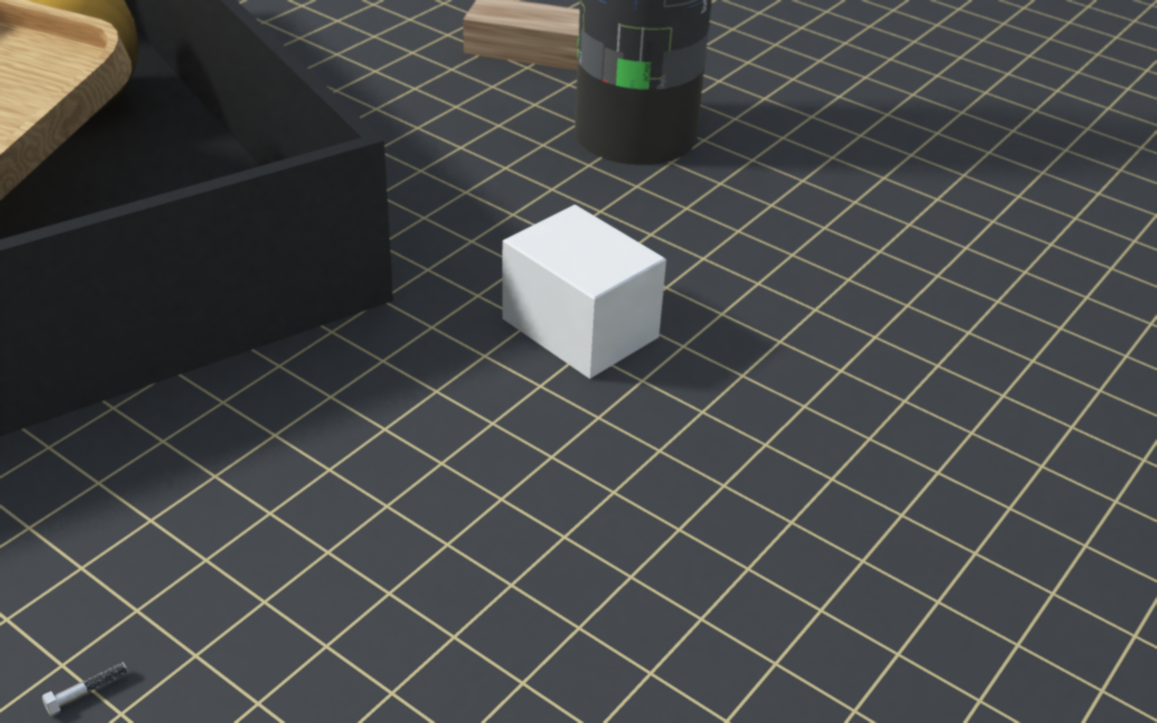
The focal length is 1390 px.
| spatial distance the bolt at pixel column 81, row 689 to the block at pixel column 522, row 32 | 16.8 inches. |
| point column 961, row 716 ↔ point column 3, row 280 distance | 13.3 inches. |
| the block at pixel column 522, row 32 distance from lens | 28.5 inches. |
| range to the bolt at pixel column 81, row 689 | 16.1 inches. |
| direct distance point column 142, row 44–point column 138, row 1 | 0.9 inches. |
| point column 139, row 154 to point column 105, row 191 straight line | 1.3 inches. |
